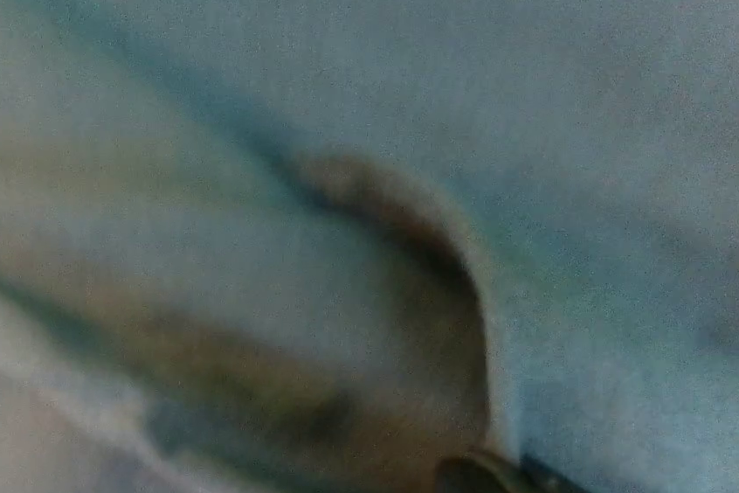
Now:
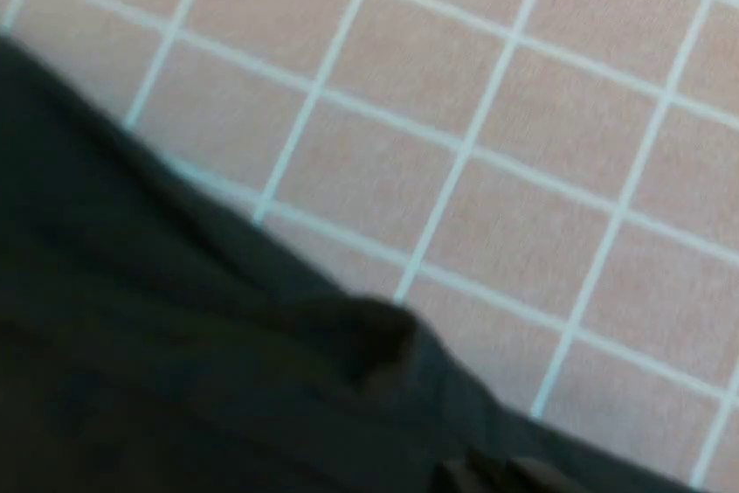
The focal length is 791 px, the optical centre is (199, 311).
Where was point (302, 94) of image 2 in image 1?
out of view
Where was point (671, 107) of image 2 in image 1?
out of view
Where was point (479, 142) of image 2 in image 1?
out of view
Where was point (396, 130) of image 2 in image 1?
out of view
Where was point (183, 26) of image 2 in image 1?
out of view
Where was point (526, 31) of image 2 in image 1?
out of view
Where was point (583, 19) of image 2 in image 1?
out of view
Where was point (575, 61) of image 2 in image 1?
out of view
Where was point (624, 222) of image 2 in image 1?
out of view
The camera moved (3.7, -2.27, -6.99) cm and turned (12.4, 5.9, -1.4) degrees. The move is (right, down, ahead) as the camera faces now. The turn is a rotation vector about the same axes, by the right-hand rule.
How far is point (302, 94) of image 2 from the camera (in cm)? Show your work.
In image 1: out of view, so can't triangulate
Depth ≈ 24.1 cm
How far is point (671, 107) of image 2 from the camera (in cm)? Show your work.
In image 1: out of view, so can't triangulate
Depth ≈ 23.4 cm
